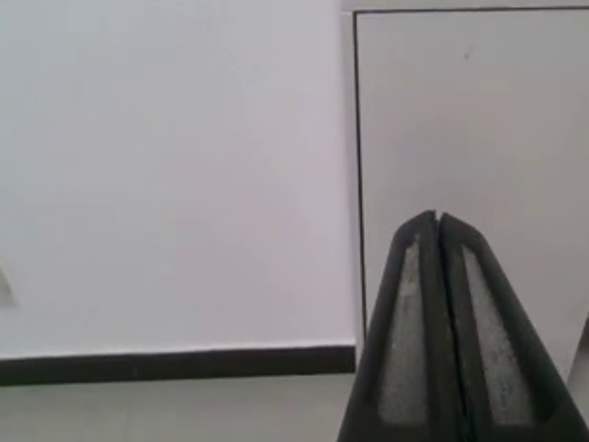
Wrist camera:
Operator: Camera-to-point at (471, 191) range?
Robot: Approximately 55 cm
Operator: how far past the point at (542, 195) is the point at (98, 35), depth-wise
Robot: Approximately 25 cm
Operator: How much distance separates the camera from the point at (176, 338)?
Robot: Approximately 112 cm
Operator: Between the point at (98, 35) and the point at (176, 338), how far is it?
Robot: Approximately 54 cm
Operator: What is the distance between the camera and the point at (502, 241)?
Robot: Approximately 59 cm
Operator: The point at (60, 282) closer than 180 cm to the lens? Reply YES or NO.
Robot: YES
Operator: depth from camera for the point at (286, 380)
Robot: Approximately 115 cm
